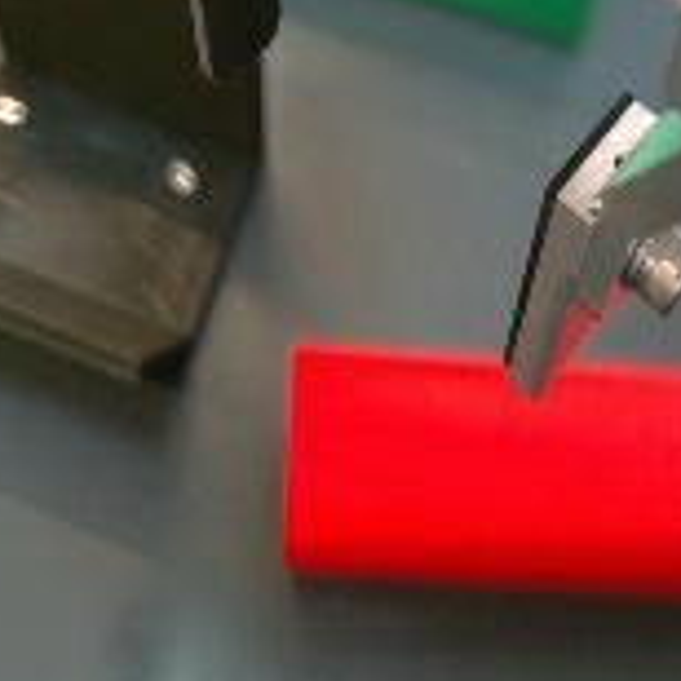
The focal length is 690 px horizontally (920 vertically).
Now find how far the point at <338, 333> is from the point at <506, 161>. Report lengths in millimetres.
Best guess: 97 mm.
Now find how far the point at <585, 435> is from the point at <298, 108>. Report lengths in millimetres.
Best guess: 165 mm.
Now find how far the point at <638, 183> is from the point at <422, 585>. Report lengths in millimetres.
Best guess: 140 mm.
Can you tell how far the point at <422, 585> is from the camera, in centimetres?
Roughly 21.9 cm from the viewpoint.
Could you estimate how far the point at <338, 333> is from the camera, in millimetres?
I'd say 253 mm.
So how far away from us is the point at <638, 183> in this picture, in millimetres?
The depth is 103 mm.
